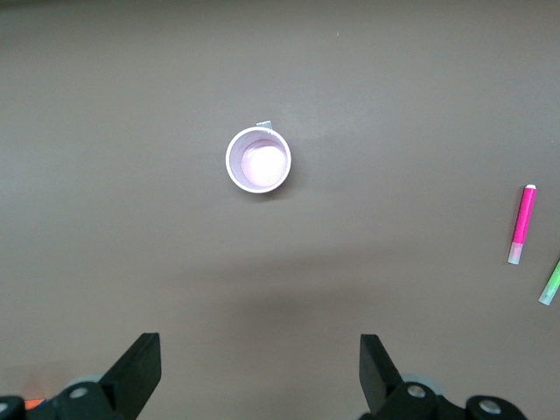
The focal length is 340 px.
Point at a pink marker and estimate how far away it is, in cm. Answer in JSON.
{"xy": [529, 192], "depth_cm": 54.0}
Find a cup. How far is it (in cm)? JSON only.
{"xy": [257, 155], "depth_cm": 54.7}
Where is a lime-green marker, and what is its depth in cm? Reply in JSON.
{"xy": [547, 299], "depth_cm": 55.4}
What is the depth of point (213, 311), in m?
0.584
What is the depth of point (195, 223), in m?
0.572
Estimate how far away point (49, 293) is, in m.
0.593
